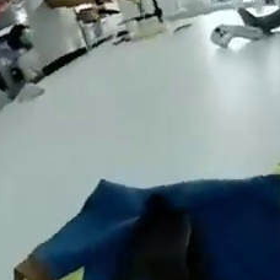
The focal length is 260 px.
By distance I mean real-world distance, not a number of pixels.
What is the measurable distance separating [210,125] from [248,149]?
0.064 metres

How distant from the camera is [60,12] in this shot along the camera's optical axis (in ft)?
4.093

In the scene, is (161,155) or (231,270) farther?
(161,155)

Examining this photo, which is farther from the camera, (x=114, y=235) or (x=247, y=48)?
(x=247, y=48)

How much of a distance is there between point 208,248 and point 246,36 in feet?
1.931

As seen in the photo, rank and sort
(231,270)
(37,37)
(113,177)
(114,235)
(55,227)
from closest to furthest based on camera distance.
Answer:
(231,270)
(114,235)
(55,227)
(113,177)
(37,37)

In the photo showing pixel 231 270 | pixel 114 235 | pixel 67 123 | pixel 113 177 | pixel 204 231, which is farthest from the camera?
pixel 67 123

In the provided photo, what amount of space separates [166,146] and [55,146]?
0.189 meters

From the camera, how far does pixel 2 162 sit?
0.417 metres

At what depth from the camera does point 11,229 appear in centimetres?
23.8

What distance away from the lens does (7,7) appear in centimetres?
237.0

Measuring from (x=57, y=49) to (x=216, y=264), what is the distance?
57.08 inches

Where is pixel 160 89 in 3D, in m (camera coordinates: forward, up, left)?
(0.435, 0.086, -0.032)

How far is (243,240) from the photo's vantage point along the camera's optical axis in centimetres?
13.7

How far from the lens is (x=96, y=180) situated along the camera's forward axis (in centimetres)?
25.9

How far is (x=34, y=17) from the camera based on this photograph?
47.33 inches

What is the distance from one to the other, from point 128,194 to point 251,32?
1.822 feet

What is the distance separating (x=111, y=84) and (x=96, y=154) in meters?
0.312

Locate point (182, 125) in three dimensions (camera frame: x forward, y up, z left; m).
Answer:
(0.296, 0.016, -0.048)

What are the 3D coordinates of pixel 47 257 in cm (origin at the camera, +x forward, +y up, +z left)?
(17.9, -8.7, 7.6)

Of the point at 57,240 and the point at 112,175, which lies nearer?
the point at 57,240

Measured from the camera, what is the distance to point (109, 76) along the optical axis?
2.166 ft

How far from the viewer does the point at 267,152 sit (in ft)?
0.675
